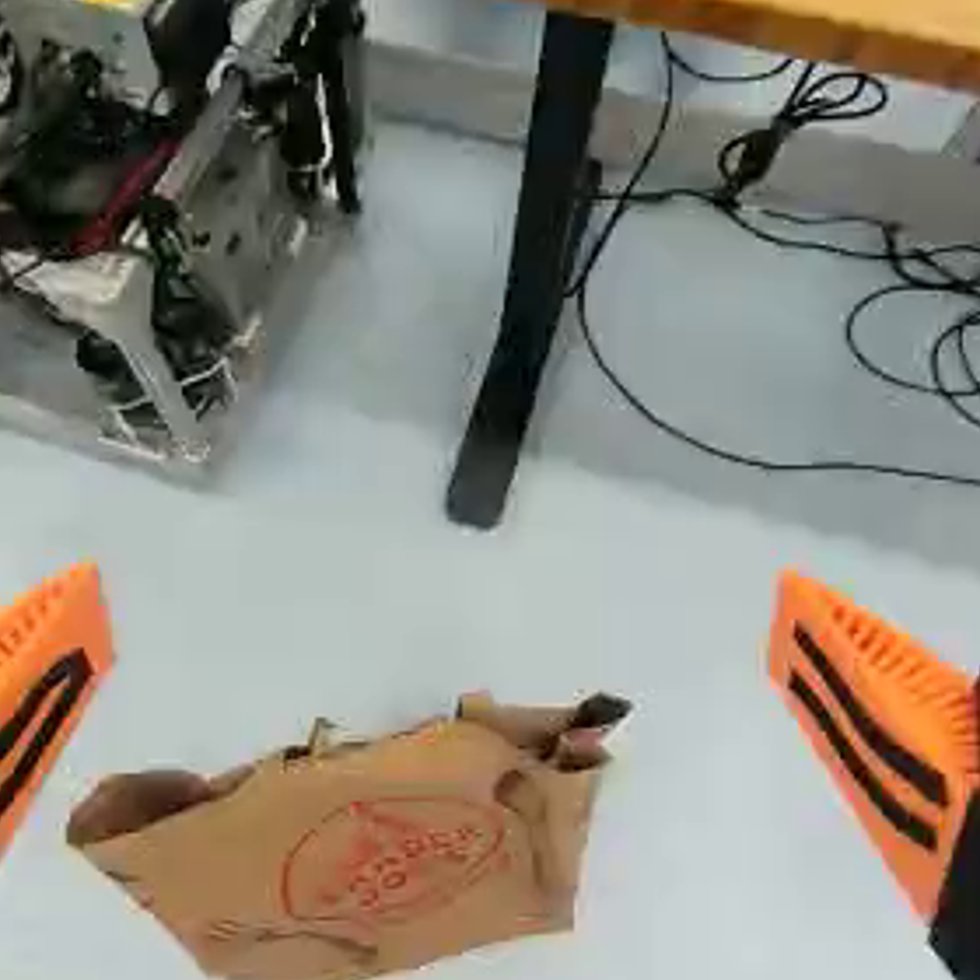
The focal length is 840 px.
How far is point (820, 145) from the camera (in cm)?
109.5
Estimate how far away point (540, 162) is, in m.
0.704
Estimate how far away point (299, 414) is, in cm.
99.5
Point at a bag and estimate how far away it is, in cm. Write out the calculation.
Location: (302, 894)
Edge pixels: (133, 901), (596, 794)
Size in pixels = √((596 - 133)² + (901 - 794)²) = 475 px
Physical size ≈ 32.6 cm
Distance = focal length · physical size / size in pixels = 840 · 32.6 / 475 = 57.7 cm
